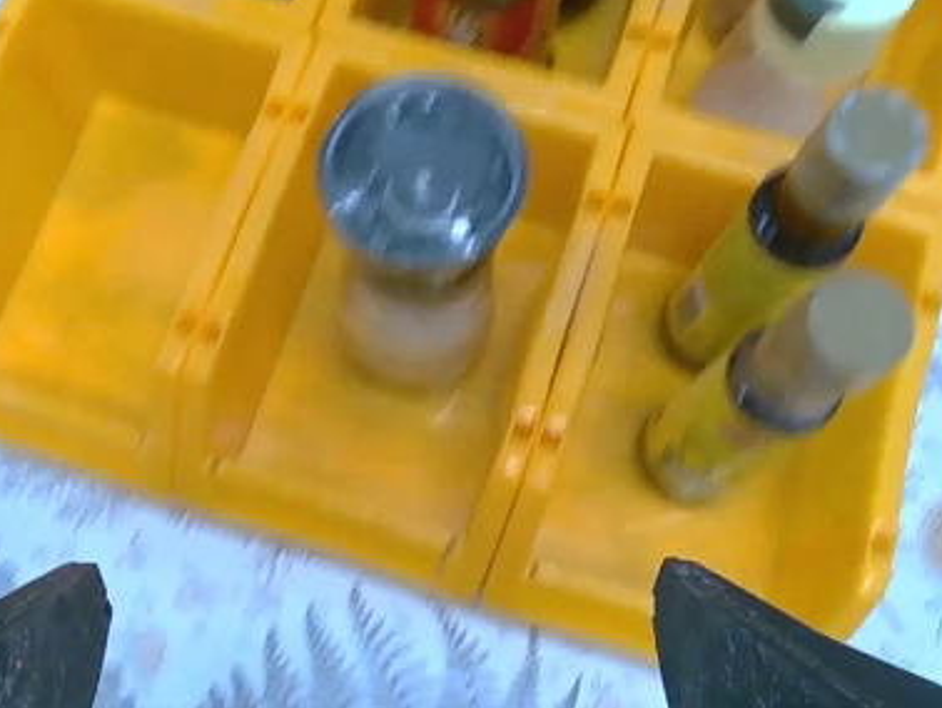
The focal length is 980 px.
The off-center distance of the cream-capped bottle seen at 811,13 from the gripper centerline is 14.3 cm to the right.
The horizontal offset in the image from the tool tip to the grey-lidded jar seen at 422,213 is 1.1 cm to the right.
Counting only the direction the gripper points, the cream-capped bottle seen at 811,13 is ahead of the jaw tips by 24.4 cm.
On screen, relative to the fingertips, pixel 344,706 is lower.
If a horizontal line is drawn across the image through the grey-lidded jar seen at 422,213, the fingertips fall below it.
